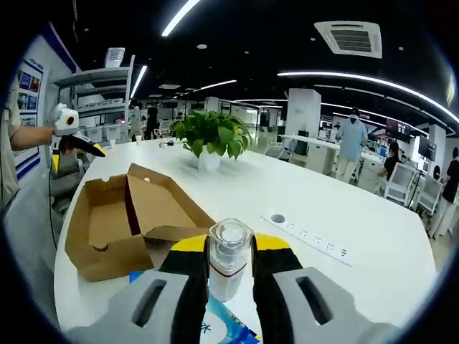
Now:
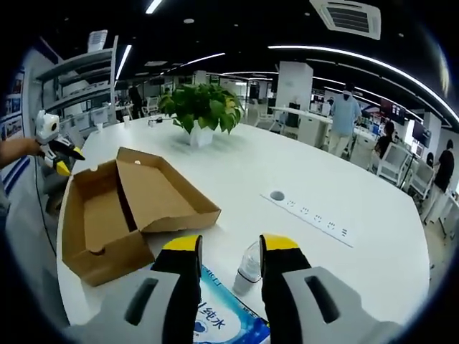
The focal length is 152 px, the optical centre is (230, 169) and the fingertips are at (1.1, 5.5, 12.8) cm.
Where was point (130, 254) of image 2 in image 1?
[130, 255]
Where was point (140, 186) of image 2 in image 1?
[148, 199]
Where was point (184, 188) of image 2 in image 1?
[188, 205]
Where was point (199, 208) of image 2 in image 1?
[199, 223]
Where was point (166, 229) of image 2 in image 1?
[166, 238]
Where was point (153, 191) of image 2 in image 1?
[159, 205]
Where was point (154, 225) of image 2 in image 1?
[156, 231]
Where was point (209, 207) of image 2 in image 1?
[209, 223]
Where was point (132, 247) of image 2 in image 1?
[133, 249]
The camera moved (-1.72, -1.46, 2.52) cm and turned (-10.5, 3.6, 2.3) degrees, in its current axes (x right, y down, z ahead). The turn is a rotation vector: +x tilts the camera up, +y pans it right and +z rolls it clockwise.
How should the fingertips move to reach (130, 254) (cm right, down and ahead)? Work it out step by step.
In image 1: (130, 255)
Lens distortion: too large to triangulate
Depth ≈ 16.2 cm
Right of the camera ≈ -14.9 cm
Down from the camera ≈ 12.6 cm
Offset = (right, down, depth) − fingertips = (-14.9, 12.6, 16.2) − (1.1, 5.5, 12.8) = (-16.0, 7.1, 3.4) cm
Would the fingertips close on that exact spot? no
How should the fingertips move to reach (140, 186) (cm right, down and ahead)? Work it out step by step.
In image 1: (148, 199)
Lens distortion: too large to triangulate
Depth ≈ 28.8 cm
Right of the camera ≈ -19.6 cm
Down from the camera ≈ 3.8 cm
Offset = (right, down, depth) − fingertips = (-19.6, 3.8, 28.8) − (1.1, 5.5, 12.8) = (-20.7, -1.7, 16.0) cm
Would the fingertips close on that exact spot? no
